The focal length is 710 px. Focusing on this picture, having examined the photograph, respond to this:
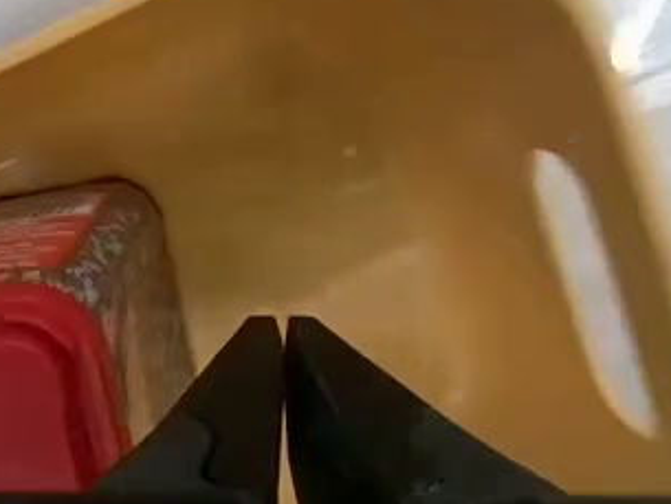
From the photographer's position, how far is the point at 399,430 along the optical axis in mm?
72

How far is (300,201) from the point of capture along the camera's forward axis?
16.5 centimetres

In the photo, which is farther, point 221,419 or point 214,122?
point 214,122

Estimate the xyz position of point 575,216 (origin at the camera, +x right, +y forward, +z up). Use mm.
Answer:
(54, 175, 8)

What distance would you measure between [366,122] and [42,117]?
7.2cm

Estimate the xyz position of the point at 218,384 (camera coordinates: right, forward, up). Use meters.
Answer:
(-0.013, 0.079, -0.015)

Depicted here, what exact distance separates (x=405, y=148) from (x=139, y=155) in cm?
6.0

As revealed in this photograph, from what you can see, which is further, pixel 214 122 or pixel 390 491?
pixel 214 122

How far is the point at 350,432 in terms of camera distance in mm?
71

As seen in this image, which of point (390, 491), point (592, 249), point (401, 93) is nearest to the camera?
point (390, 491)

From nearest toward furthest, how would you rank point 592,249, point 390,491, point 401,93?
1. point 390,491
2. point 401,93
3. point 592,249

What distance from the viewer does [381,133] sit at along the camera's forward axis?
161mm

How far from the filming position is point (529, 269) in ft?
0.548

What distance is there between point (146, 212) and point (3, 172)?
0.036 meters

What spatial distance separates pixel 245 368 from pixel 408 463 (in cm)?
2.6

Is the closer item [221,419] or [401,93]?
[221,419]

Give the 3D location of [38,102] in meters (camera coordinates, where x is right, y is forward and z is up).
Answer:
(-0.065, 0.148, 0.033)

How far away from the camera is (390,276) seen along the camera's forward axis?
0.566ft

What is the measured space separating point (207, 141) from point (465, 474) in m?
0.111

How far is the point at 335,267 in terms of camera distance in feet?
0.559

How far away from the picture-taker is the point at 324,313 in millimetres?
173

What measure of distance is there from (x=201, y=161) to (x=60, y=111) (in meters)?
0.033

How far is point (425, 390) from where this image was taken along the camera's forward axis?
18.1 centimetres
